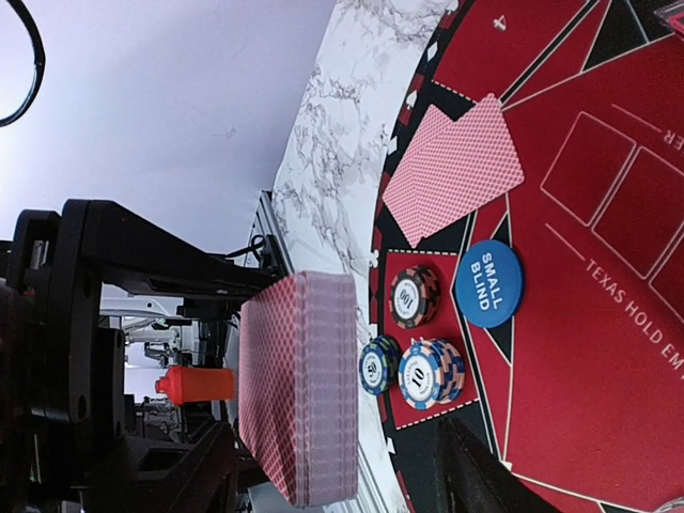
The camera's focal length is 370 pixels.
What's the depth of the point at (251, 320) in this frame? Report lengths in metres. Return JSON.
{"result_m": 0.140}

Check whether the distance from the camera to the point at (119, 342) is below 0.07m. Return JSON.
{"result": false}

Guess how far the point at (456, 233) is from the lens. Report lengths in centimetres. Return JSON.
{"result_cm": 22.0}

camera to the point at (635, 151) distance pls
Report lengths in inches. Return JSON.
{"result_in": 4.6}

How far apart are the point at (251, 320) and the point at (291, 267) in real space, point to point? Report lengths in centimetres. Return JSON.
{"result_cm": 35.2}

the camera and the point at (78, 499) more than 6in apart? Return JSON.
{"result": false}

